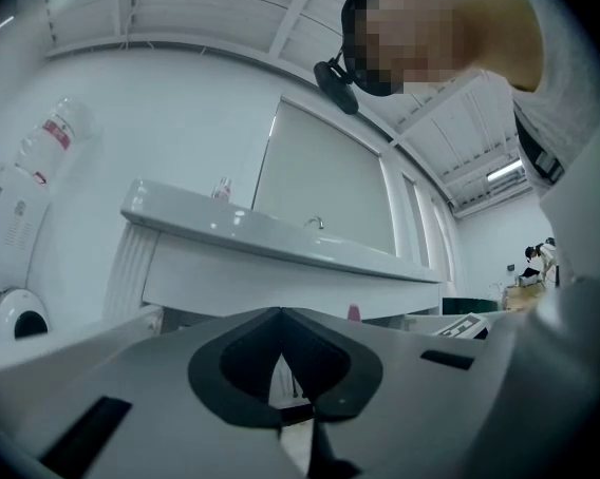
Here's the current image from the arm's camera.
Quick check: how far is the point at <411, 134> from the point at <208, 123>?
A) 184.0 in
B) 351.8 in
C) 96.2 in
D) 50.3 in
C)

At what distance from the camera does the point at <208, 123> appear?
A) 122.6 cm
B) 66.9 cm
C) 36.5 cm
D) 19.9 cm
B)

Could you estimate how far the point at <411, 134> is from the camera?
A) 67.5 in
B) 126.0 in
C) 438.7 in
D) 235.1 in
A)

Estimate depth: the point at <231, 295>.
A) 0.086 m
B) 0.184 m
B)

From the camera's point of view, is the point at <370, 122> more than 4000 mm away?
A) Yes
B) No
B)

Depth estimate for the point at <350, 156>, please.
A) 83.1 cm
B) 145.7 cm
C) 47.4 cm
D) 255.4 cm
B)

